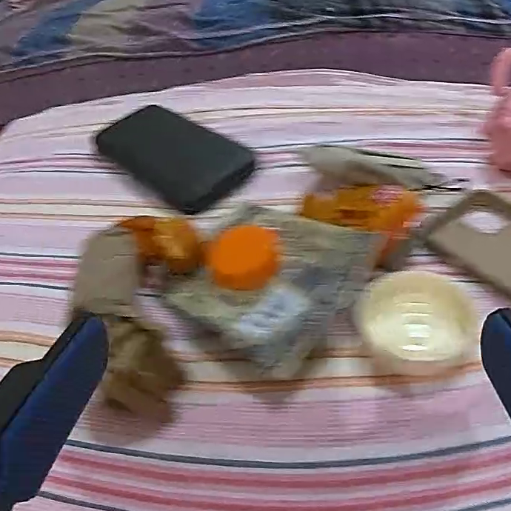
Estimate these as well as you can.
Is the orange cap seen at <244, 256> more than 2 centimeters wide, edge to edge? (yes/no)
Yes.
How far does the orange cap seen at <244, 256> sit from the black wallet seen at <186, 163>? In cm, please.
They're about 13.8 centimeters apart.
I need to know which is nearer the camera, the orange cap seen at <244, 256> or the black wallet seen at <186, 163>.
The orange cap, it seems.
